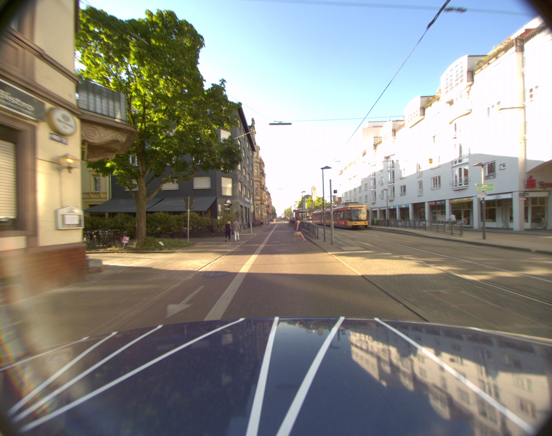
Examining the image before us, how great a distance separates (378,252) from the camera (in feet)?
29.7

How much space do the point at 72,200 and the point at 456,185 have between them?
3132 centimetres

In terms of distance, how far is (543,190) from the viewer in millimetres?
16635

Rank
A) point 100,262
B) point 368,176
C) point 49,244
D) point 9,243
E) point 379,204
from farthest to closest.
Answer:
point 368,176
point 379,204
point 100,262
point 49,244
point 9,243

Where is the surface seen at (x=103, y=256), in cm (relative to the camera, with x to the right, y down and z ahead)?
(-799, 168, 893)

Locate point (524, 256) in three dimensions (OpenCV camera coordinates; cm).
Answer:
(979, 143, 766)

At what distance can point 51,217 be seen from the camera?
4.28m

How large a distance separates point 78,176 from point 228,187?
1789 centimetres

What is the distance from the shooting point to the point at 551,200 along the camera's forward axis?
16703mm

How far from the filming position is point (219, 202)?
21687 millimetres

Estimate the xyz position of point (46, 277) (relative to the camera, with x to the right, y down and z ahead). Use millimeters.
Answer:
(-4870, 1216, 4089)

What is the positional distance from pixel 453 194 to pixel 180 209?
30312 millimetres

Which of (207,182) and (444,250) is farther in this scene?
(207,182)

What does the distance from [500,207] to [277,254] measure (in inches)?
1052

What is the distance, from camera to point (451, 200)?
2318cm

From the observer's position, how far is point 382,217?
44.4 m

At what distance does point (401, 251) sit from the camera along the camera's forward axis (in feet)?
29.9

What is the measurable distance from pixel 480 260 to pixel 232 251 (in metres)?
10.5

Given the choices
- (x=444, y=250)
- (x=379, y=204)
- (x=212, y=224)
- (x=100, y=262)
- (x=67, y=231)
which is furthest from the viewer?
(x=379, y=204)

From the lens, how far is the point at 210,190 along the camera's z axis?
21498 mm

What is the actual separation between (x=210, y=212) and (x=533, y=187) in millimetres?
32652

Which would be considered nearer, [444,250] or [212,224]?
[444,250]

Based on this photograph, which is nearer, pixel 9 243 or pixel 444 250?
pixel 9 243
